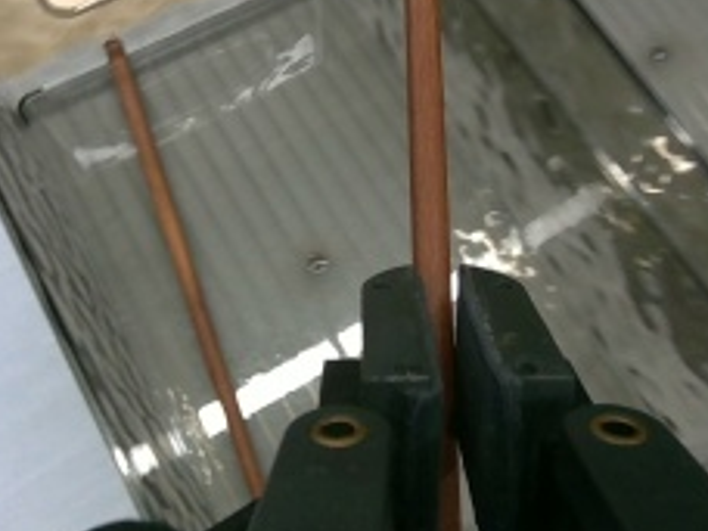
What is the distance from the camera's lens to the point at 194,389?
239 mm

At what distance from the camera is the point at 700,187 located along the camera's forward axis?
0.19m

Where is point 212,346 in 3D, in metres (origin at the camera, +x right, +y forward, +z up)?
(-0.050, 0.243, -0.029)

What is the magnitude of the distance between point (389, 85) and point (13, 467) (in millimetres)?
204

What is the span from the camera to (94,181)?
27.0cm

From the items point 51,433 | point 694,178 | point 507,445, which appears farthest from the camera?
point 51,433

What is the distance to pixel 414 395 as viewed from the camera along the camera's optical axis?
7.3 cm

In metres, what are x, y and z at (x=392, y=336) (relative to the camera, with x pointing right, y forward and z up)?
(0.005, 0.083, -0.009)

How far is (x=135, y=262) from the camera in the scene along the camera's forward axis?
0.26m

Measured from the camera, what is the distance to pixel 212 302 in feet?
0.82

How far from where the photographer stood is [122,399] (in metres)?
0.20

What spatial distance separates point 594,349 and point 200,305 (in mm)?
144

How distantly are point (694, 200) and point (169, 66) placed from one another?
0.21 metres

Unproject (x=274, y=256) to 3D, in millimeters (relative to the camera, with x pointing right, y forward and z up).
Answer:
(-30, 258, 4)

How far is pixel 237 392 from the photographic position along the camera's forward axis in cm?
23.9

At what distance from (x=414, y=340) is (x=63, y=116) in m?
0.25

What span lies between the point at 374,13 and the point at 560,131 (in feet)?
0.41

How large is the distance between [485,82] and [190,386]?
14.8 centimetres

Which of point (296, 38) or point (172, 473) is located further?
point (296, 38)

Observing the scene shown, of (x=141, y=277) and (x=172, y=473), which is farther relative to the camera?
(x=141, y=277)

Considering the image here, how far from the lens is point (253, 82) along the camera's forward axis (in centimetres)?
28.6

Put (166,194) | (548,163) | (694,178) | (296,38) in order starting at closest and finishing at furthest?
1. (694,178)
2. (548,163)
3. (166,194)
4. (296,38)

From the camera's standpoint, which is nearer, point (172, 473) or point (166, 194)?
point (172, 473)
